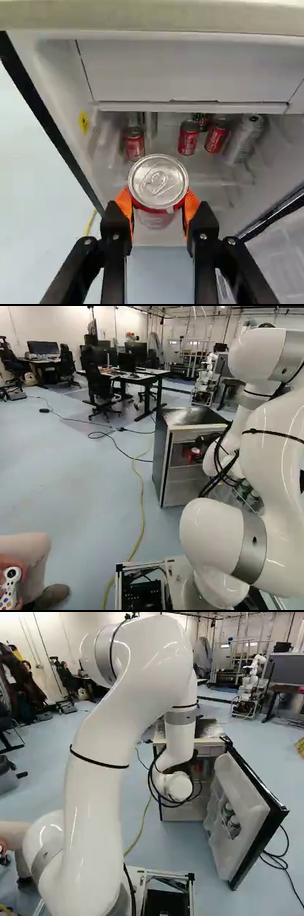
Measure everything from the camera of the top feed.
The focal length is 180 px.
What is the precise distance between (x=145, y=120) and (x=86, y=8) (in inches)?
16.05

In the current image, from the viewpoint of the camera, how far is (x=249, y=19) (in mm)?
144

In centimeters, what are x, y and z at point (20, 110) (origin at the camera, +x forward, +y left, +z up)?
(137.2, 98.3, 30.4)

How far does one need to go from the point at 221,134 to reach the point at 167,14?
16.07 inches

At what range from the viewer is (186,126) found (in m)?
0.526

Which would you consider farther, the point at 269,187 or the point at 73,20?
the point at 269,187

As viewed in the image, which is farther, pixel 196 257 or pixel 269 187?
pixel 269 187

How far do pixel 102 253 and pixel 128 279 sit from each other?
0.680 metres

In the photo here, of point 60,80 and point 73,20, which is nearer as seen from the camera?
point 73,20

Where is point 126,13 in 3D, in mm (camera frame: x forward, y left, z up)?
(147, 20, 108)

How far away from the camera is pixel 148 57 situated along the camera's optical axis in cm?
24.1

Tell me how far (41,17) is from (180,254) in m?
0.808

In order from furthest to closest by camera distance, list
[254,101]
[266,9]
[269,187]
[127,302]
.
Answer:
[127,302], [269,187], [254,101], [266,9]

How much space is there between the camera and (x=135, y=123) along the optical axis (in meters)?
0.541

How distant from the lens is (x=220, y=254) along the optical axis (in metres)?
0.113

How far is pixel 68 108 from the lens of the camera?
24.7 centimetres

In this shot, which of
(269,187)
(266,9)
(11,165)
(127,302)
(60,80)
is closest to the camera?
(266,9)

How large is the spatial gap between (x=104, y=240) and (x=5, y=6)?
19.7 centimetres

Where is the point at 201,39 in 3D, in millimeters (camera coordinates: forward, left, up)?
(158, -43, 97)

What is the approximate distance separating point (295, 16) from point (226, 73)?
0.113 m

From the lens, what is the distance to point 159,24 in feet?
0.492

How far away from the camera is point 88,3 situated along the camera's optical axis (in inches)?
5.65

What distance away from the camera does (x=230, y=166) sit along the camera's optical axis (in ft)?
1.776
